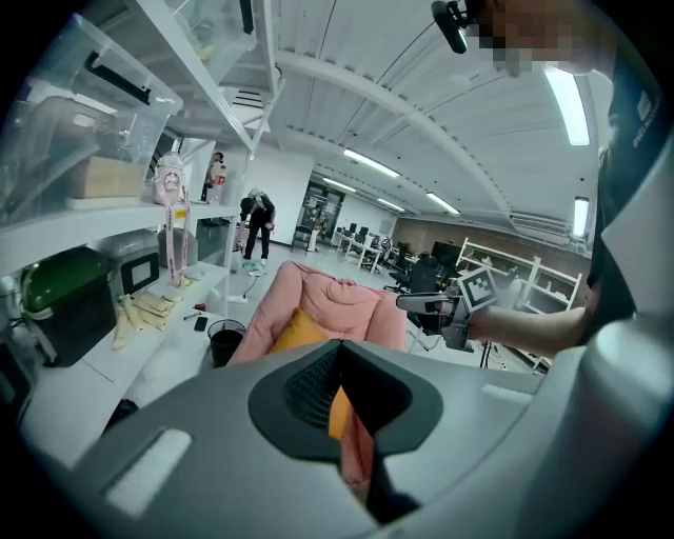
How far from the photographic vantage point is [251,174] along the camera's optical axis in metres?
3.755

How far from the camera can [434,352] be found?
178.4 cm

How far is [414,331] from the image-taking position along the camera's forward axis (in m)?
2.147

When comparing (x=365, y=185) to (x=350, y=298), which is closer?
(x=350, y=298)

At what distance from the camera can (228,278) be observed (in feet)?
3.385

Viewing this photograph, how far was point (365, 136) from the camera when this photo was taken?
2.494m

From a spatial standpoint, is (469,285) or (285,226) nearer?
(469,285)

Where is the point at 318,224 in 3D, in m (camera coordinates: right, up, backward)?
(-0.641, 1.226, -4.771)

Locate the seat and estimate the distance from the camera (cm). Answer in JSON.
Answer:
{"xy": [338, 300], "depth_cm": 73.2}

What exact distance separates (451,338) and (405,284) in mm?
3384

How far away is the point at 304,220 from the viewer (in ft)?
16.457

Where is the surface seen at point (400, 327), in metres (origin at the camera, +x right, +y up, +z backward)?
(0.276, -0.287, -0.661)

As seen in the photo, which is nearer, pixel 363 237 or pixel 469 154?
pixel 469 154

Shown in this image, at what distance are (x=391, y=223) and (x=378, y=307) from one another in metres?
5.480

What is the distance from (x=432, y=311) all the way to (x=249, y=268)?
2744mm

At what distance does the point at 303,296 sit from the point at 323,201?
15.978ft

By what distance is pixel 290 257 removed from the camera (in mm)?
3774

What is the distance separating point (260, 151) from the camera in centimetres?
361.6
